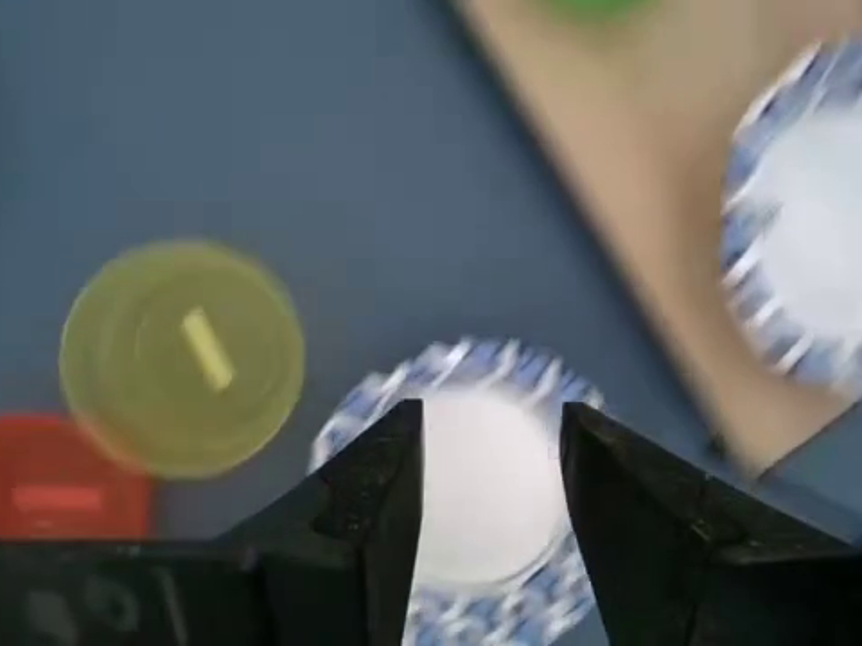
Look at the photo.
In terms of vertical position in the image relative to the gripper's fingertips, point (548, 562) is further down.
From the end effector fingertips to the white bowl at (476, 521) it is 26.2 centimeters.
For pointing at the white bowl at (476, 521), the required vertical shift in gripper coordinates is down.
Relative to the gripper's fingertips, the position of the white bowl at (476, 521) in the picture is lower.
